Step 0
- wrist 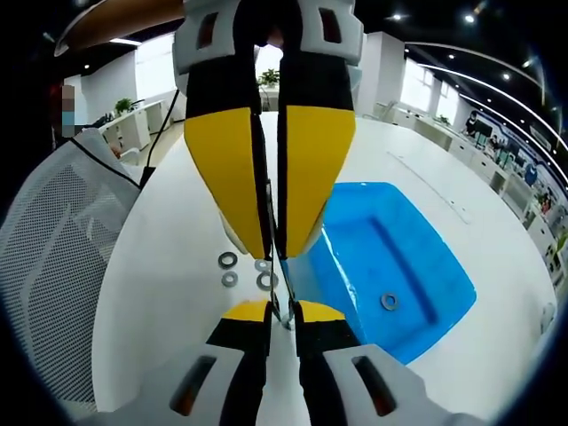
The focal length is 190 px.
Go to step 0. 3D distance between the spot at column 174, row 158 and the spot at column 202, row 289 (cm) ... 33.1
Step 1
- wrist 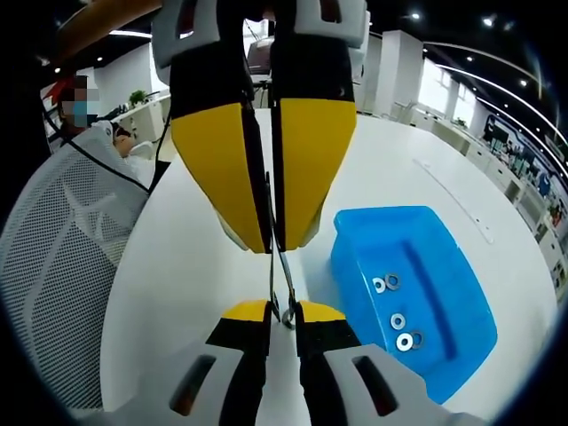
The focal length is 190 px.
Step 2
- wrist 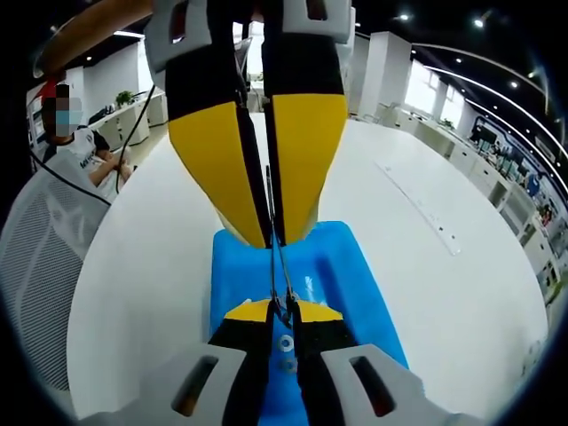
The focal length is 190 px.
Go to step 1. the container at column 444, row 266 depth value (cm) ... 13.2
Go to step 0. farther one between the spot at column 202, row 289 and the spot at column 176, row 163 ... spot at column 176, row 163
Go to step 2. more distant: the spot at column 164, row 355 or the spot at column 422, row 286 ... spot at column 422, row 286
